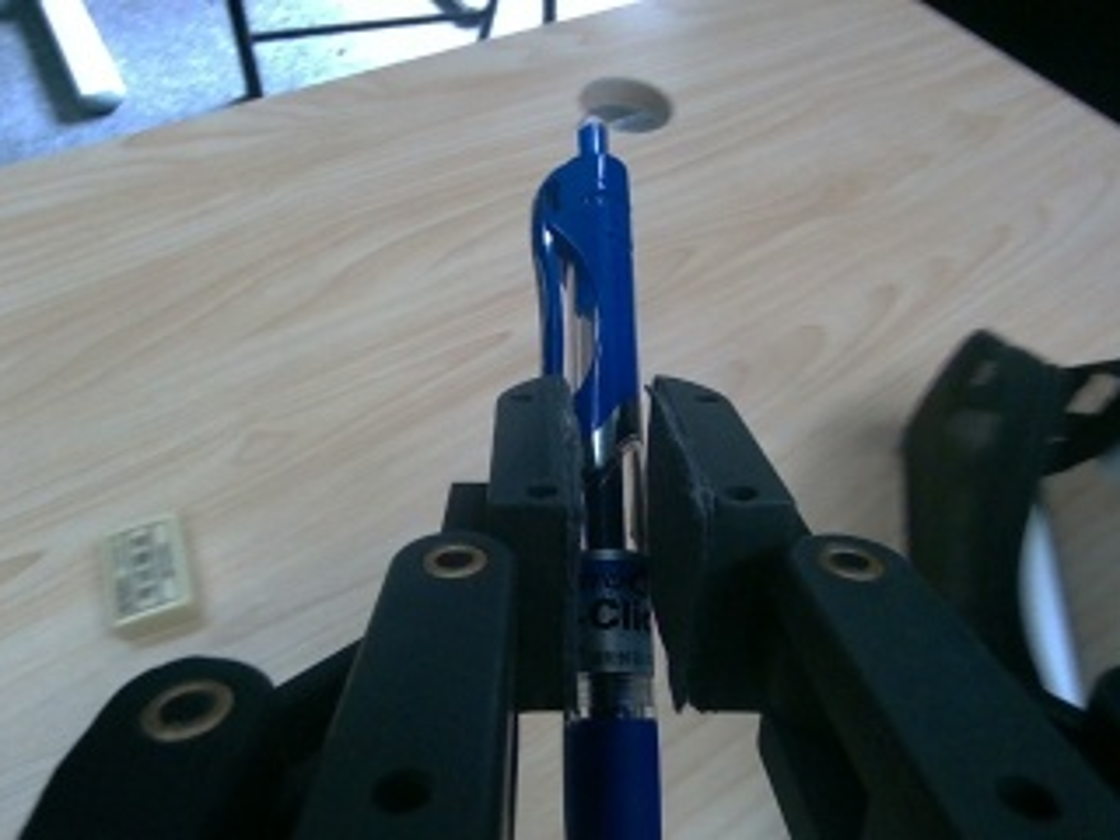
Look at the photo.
**In the image, does the small pale eraser-like block seen at 148,572 appear up or down from the blue pen seen at 589,316?**
Down

**Relative to the blue pen seen at 589,316, which way is the small pale eraser-like block seen at 148,572 in the photo: right or left?**
Left

**If someone dragged the blue pen seen at 589,316 to the small pale eraser-like block seen at 148,572, would that drag bring the object closer to the camera or farther from it?**
Farther

**Is the small pale eraser-like block seen at 148,572 over 2.4 inches across?**
No

